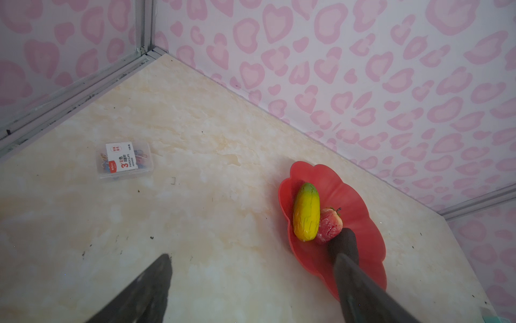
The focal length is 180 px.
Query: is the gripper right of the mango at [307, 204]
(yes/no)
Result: No
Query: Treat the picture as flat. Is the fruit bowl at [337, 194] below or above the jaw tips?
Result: Above
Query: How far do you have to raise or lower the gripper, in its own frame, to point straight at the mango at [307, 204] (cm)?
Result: Down: 13.2 centimeters
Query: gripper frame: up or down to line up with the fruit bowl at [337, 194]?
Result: Down
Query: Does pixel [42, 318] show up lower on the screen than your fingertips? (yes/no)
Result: Yes
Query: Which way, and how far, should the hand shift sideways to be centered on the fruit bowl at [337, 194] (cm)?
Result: Right: 21.0 centimeters
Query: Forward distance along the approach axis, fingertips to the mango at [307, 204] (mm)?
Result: Around 206 millimeters
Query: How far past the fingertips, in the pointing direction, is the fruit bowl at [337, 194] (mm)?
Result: Around 290 millimeters
